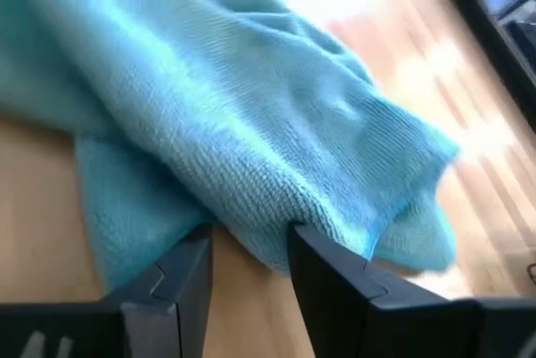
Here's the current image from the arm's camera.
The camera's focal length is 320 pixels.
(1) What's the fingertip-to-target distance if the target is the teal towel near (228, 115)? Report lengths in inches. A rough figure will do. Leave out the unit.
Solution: 2
